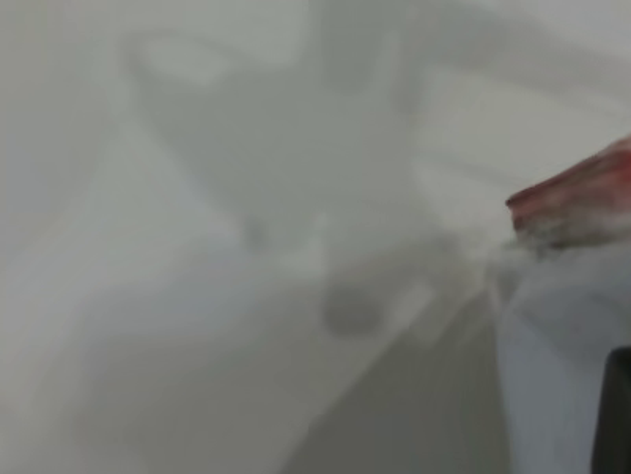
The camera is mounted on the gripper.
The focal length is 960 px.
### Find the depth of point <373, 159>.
About 43.5 centimeters.

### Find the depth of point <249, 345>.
About 35.0 centimeters.

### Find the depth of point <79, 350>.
About 32.8 centimeters.

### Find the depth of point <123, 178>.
About 38.3 centimeters.

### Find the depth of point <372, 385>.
About 35.6 centimeters.

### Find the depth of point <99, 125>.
About 39.8 centimeters.

